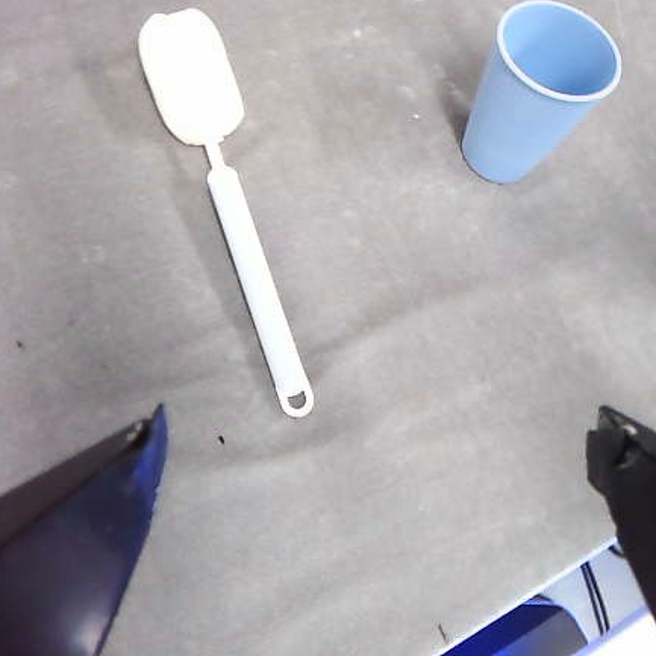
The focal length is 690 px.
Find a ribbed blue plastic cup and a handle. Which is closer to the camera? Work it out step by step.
Ribbed blue plastic cup: pixel (553, 65), depth ≈ 45.1 cm
Handle: pixel (294, 390), depth ≈ 40.0 cm
Comparison: 40.0 < 45.1
Answer: handle
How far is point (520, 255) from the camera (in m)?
0.488
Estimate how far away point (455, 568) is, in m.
0.382
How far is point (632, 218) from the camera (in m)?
0.528
